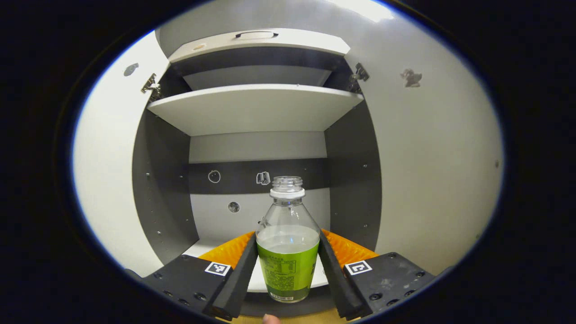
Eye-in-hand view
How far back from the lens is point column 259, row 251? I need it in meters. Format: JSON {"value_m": 0.109}
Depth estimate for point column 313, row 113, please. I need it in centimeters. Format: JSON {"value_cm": 35.4}
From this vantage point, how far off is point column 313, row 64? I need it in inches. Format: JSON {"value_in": 12.3}
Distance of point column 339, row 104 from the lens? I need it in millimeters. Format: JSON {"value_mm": 300}
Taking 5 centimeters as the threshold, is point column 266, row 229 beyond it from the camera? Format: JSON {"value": true}
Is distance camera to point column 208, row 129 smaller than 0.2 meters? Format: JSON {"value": false}
